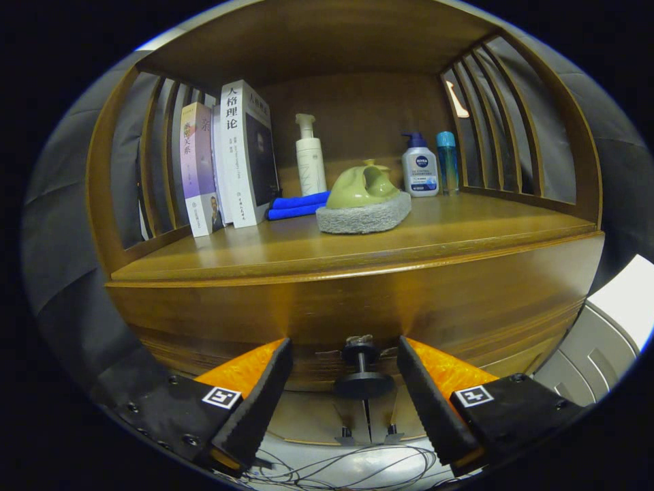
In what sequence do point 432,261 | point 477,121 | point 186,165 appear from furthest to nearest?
point 477,121
point 186,165
point 432,261

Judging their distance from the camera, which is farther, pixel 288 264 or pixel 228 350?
pixel 228 350

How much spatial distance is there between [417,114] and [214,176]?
0.428 metres

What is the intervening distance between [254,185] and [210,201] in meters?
0.071

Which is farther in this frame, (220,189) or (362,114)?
(362,114)

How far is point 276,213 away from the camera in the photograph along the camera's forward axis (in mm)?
295

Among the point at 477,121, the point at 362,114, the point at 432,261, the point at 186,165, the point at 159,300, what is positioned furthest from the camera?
the point at 362,114

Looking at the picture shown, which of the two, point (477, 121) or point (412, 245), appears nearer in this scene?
point (412, 245)

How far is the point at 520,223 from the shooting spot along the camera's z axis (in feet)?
0.465

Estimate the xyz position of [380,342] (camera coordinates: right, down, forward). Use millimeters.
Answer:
(36, 77, 137)

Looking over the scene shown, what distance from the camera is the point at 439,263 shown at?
4.64 inches

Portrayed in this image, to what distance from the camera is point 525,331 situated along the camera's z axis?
12.8cm

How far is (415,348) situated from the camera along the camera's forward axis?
0.116 metres

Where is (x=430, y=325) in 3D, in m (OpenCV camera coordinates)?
(0.070, 0.062, 0.131)

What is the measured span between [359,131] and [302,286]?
42.1 centimetres

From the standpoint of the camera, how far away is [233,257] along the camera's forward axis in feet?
0.512

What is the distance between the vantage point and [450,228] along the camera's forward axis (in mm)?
153

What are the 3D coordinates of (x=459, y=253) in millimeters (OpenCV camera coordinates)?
(81, 5, 119)

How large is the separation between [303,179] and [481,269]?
30.9 centimetres

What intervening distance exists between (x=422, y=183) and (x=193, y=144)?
0.368 metres

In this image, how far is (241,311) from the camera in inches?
5.36

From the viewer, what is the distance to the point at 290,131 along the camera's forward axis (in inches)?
16.36

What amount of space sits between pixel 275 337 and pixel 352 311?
0.197 ft
